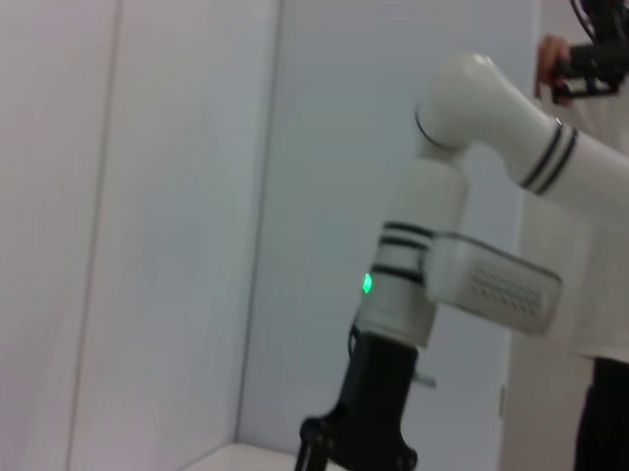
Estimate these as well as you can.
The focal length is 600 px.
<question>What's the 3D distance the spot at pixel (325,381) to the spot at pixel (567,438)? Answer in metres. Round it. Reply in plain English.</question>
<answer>From the spot at pixel (325,381) to the spot at pixel (567,438) it is 1.11 metres.</answer>
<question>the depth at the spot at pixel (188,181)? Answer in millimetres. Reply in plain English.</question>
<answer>From the lens, the spot at pixel (188,181) is about 740 millimetres away.</answer>
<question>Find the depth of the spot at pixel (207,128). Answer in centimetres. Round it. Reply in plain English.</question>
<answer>The distance between the lens and the spot at pixel (207,128) is 78 centimetres.</answer>
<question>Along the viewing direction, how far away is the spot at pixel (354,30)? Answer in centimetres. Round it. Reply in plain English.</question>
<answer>From the viewpoint of this photo, the spot at pixel (354,30) is 92 centimetres away.</answer>
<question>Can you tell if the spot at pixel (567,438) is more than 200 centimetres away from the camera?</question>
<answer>No.</answer>
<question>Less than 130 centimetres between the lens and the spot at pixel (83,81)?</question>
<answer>Yes.</answer>
